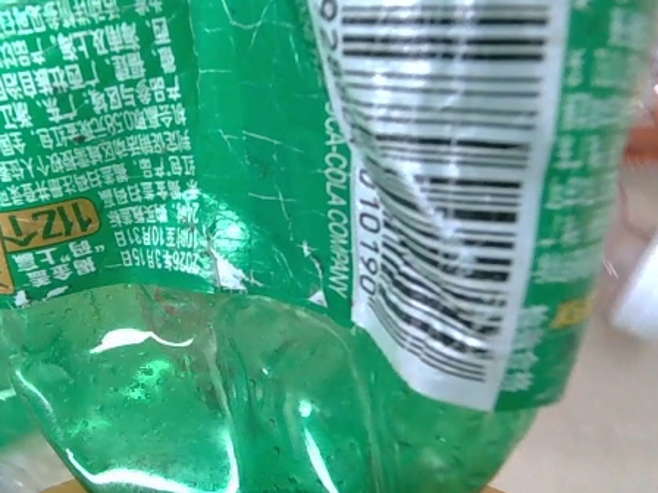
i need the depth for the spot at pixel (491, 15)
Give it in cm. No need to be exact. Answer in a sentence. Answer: The spot at pixel (491, 15) appears at a camera distance of 5 cm.
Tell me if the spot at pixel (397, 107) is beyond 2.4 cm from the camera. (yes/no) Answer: yes
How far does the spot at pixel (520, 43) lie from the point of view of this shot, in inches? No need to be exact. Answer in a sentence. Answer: The depth of the spot at pixel (520, 43) is 2 in.
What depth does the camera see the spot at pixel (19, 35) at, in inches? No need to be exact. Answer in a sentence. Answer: From where the picture was taken, the spot at pixel (19, 35) is about 2 in away.
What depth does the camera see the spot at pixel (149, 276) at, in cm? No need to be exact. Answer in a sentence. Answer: The camera sees the spot at pixel (149, 276) at a depth of 7 cm.
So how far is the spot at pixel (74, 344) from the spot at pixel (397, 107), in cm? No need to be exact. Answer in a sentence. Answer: The distance of the spot at pixel (74, 344) from the spot at pixel (397, 107) is about 4 cm.
